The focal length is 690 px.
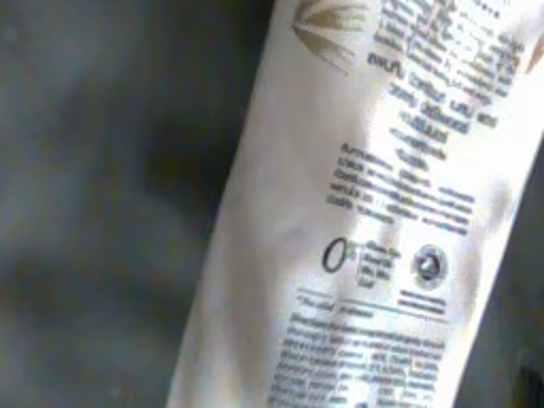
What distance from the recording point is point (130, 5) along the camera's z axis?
5.19 inches

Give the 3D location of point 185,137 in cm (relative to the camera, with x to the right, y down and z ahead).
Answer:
(-1.8, -1.4, 14.1)

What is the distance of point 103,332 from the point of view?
146 millimetres

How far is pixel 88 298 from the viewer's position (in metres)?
0.143

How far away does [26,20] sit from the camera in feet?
0.417

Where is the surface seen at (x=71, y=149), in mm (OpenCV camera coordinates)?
(-40, -11, 135)

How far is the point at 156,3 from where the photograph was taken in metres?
0.133

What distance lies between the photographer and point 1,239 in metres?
0.135

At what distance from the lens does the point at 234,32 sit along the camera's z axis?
13.9 cm

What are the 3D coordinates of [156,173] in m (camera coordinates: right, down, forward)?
(-0.024, -0.007, 0.141)

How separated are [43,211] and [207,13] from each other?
0.051 m

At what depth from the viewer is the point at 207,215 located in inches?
5.76

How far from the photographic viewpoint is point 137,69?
0.135m
